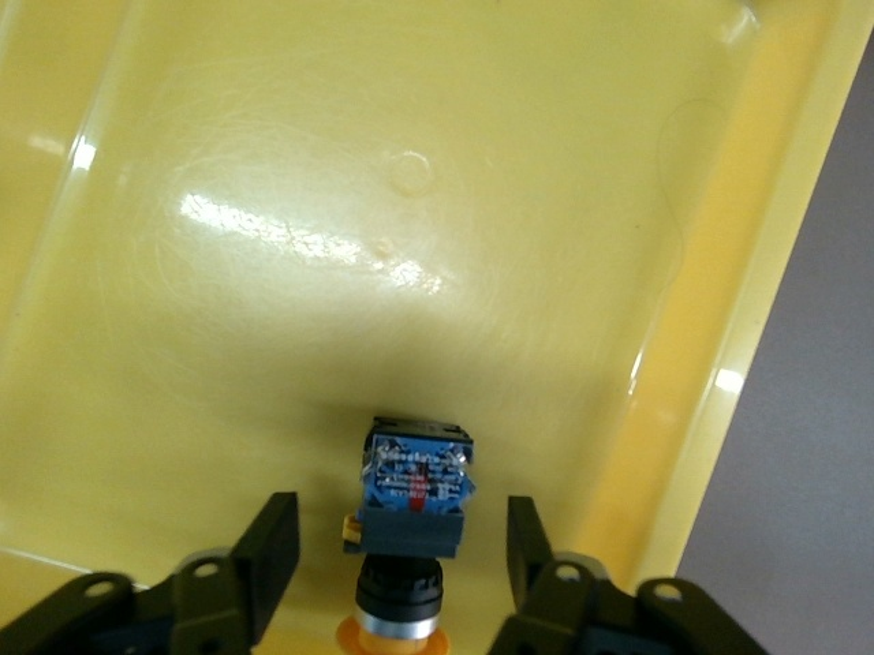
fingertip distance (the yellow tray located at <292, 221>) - 11 cm
